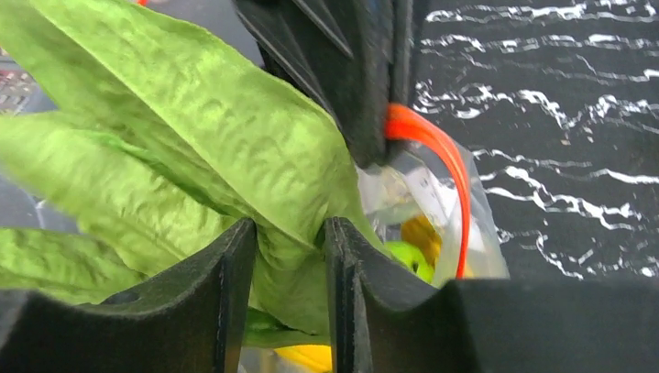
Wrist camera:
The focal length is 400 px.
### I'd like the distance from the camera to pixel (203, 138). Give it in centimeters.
12.4

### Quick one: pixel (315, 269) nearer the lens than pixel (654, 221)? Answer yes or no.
yes

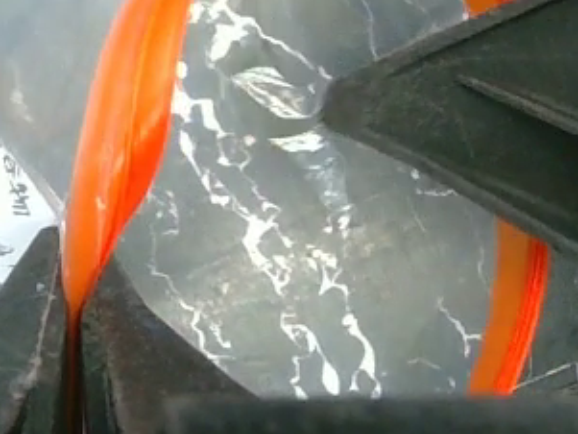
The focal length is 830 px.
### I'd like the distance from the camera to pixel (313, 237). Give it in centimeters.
37.4

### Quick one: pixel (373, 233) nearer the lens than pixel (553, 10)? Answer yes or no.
no

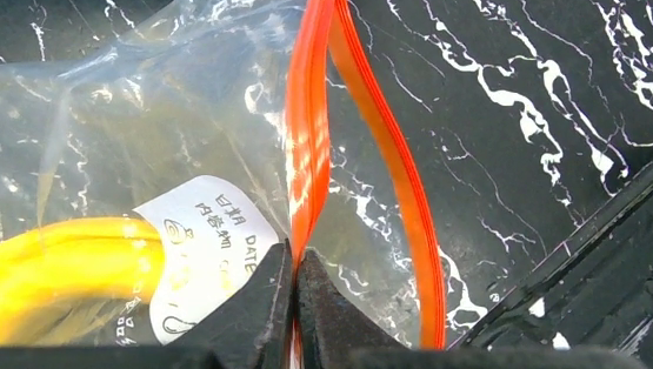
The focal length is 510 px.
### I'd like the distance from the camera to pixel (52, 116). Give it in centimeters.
30.6

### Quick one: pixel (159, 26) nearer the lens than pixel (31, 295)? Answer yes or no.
no

